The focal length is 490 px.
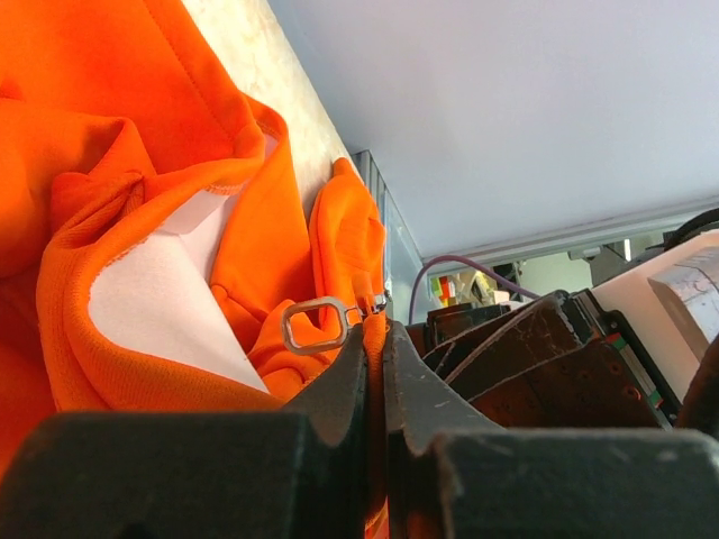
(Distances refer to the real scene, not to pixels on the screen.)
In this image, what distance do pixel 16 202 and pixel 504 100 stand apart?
612 millimetres

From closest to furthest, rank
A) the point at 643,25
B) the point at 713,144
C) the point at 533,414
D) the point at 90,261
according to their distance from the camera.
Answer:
the point at 90,261 < the point at 533,414 < the point at 643,25 < the point at 713,144

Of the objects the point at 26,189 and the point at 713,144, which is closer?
the point at 26,189

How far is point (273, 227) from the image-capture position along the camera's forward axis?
36.7cm

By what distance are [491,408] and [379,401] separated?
128mm

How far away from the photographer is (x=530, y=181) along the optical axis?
2.534 ft

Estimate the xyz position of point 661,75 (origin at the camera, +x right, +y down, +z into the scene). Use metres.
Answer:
(0.392, -0.252, 0.607)

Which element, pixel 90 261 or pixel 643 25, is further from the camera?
pixel 643 25

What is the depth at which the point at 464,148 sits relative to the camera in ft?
2.365

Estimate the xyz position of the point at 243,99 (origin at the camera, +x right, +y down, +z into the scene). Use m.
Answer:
(-0.061, -0.089, 0.256)

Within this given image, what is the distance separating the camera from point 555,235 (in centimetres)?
87.1

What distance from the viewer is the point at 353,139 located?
712 mm

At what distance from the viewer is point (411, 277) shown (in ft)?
2.700

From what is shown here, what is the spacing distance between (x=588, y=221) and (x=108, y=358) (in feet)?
2.833

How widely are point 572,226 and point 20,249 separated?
0.855 m

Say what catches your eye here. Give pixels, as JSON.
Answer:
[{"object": "silver zipper pull ring", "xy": [317, 326]}]

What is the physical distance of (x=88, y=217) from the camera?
180 millimetres

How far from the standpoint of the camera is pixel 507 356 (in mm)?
191
